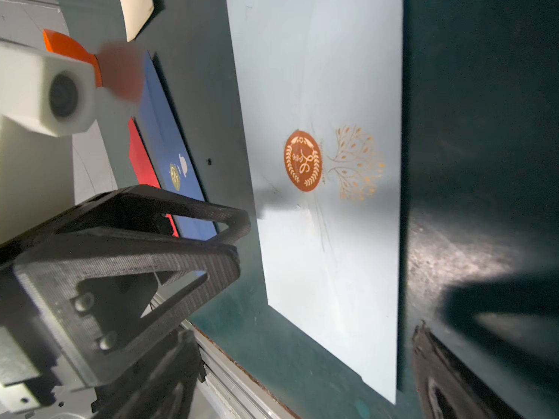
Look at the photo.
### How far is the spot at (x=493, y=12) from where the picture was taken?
6.3 centimeters.

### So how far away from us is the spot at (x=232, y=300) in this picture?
26.5 centimeters.

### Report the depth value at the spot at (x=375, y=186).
10.5 centimeters.

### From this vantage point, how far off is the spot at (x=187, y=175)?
27.2 centimeters.

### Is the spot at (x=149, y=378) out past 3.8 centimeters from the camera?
Yes.

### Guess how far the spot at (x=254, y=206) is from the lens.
18.5 centimeters.

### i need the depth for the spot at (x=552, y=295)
6.8 centimeters.

